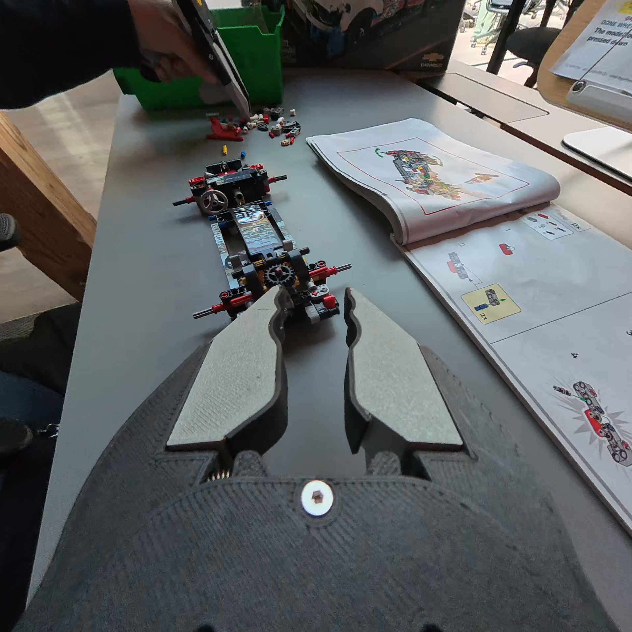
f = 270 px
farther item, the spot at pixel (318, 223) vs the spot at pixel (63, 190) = spot at pixel (63, 190)
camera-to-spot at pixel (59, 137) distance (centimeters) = 227.3
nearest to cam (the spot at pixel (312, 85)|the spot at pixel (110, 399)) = spot at pixel (110, 399)
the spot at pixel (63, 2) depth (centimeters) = 29.5
